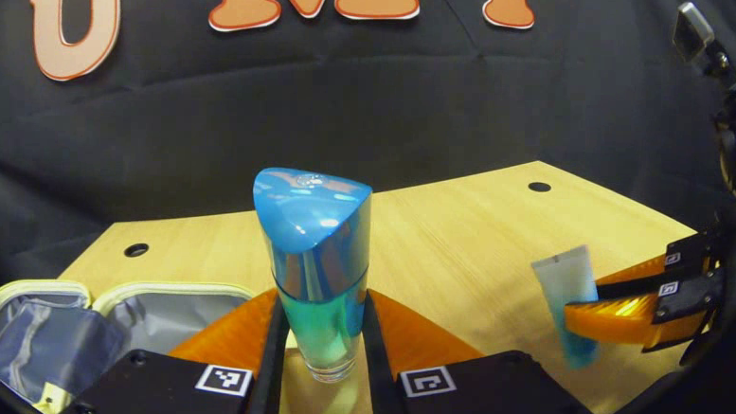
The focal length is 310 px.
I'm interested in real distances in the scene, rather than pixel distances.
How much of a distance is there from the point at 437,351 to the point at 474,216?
50.2 centimetres

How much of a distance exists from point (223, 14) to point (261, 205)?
0.507 metres

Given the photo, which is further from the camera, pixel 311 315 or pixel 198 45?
pixel 198 45

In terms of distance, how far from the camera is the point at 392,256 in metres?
0.475

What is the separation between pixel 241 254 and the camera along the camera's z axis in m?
0.499

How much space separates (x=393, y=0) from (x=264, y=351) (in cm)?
60.2

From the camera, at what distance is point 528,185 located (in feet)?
2.157

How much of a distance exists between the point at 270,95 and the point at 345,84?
143 millimetres

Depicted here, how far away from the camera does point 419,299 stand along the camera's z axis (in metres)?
0.382

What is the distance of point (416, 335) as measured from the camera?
4.20 inches

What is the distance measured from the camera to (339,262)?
91mm

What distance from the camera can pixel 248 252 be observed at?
1.650ft

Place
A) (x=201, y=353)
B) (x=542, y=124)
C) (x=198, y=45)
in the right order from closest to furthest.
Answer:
(x=201, y=353)
(x=198, y=45)
(x=542, y=124)

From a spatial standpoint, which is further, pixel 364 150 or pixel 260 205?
pixel 364 150

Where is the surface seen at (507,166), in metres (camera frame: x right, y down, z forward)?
(0.373, -0.108, 0.743)

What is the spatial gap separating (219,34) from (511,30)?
625 millimetres

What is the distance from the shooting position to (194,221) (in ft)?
1.999

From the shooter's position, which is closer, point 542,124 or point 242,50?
point 242,50

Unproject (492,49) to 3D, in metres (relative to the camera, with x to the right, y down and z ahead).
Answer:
(0.289, -0.373, 0.546)

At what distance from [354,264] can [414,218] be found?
1.596 feet

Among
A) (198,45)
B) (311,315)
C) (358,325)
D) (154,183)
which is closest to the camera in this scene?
(311,315)

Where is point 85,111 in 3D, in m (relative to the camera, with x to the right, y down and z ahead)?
(-0.567, -0.192, 0.384)

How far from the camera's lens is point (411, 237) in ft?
1.700
